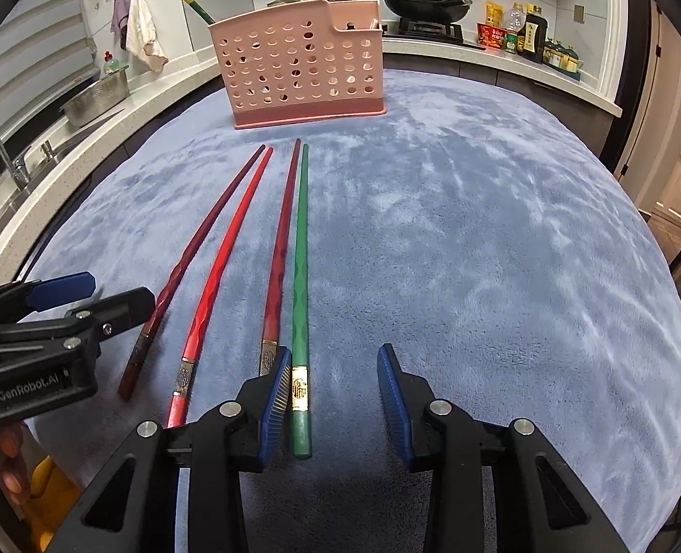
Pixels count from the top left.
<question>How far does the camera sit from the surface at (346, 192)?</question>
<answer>The surface at (346, 192) sits about 194 millimetres away.</answer>
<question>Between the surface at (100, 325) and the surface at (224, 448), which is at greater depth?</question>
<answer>Farther: the surface at (100, 325)</answer>
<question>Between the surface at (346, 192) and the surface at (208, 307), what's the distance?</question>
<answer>Best guess: 118 millimetres.</answer>
